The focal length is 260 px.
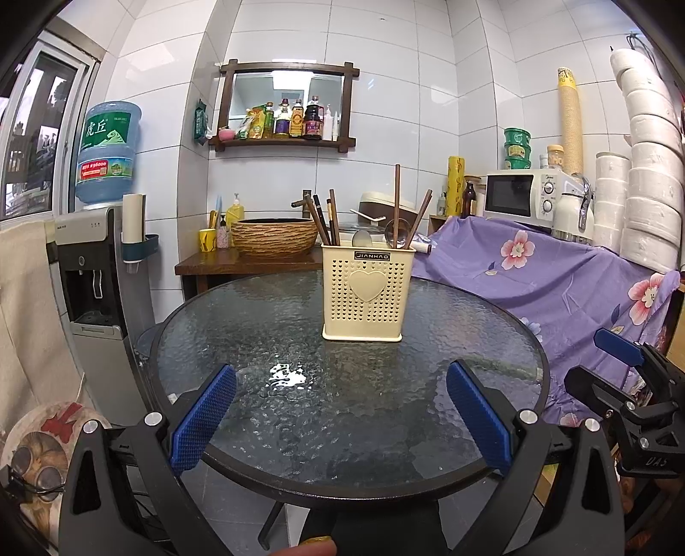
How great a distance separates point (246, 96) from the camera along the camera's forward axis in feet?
3.62

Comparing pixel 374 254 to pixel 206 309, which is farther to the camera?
pixel 206 309

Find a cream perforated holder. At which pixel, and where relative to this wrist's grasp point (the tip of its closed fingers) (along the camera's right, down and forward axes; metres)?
(366, 293), offset (0.039, -0.026, 0.276)

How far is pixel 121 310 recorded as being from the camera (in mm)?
690

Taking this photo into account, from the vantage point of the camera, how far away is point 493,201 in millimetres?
1078

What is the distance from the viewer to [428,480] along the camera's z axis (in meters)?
0.18

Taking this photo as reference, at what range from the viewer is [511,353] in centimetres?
39.2

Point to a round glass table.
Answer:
(257, 325)

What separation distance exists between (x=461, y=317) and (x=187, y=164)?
1164mm

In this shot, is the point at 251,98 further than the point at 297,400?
Yes

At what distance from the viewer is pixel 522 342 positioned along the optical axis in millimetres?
423

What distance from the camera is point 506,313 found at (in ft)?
1.86

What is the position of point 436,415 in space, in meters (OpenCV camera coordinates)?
(0.111, 0.150, 0.267)

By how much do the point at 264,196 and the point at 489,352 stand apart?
1274 millimetres

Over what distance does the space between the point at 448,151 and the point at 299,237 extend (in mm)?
1154

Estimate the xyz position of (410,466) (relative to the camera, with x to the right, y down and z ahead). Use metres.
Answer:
(0.064, 0.168, 0.199)

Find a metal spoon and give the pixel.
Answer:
(362, 238)

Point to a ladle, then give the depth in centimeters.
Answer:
(400,237), 43.9 centimeters

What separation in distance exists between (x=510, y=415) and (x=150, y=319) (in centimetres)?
125.1

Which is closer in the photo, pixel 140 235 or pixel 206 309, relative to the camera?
pixel 206 309

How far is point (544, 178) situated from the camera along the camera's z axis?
2.456 feet
